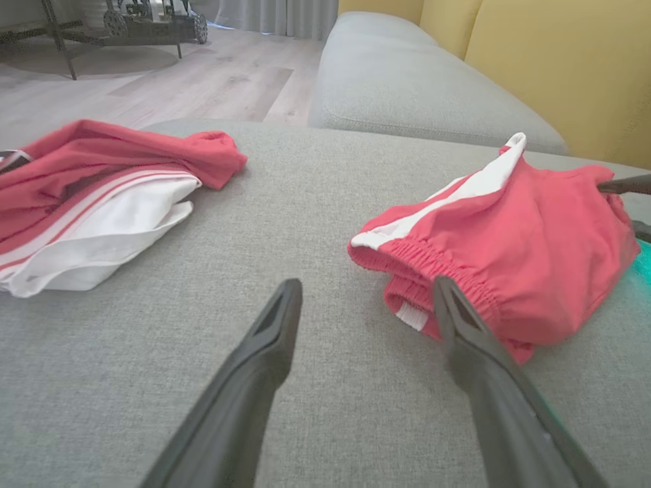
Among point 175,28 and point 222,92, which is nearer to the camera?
point 222,92

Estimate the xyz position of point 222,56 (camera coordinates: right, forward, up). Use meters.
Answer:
(-0.687, 2.246, 1.256)

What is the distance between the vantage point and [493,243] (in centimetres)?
19.0

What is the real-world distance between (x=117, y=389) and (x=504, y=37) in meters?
1.347

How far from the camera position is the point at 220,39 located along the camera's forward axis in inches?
104.60

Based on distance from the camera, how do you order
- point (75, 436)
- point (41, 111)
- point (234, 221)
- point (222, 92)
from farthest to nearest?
1. point (222, 92)
2. point (41, 111)
3. point (234, 221)
4. point (75, 436)

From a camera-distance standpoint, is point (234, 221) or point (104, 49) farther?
point (104, 49)

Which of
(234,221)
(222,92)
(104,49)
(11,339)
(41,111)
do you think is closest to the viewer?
(11,339)

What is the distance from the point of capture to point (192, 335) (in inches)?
8.10

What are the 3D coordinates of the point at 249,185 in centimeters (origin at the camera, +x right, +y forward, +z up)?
(-7.1, 32.2, 5.6)

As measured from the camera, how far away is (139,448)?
0.169 metres

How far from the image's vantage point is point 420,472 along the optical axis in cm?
16.4

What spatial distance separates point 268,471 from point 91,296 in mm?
154

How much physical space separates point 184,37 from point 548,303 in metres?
2.925

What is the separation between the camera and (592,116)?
621 millimetres

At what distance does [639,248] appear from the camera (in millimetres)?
248

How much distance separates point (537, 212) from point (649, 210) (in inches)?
9.41

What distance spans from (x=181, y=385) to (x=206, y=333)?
0.102 feet

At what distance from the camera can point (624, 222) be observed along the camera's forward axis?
263mm

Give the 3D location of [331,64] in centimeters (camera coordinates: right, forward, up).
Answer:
(1.5, 92.0, 50.6)

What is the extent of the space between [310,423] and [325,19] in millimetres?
3574

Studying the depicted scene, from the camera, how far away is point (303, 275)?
0.781ft

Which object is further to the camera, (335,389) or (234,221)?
(234,221)
